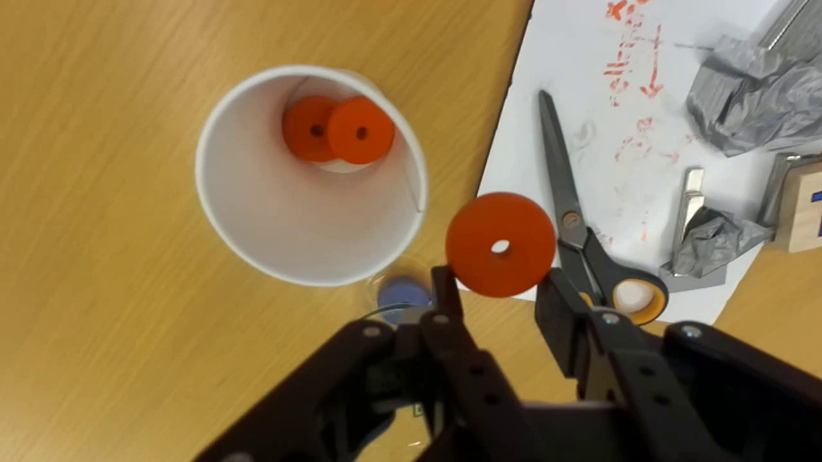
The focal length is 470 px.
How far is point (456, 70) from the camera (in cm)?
26.3
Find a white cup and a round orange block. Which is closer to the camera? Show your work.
White cup: pixel (318, 220), depth ~ 23.6 cm
Round orange block: pixel (501, 217), depth ~ 16.1 cm
Depths: 16.1 < 23.6
Closer to the camera: round orange block
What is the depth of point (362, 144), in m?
0.26
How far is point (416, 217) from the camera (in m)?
0.18
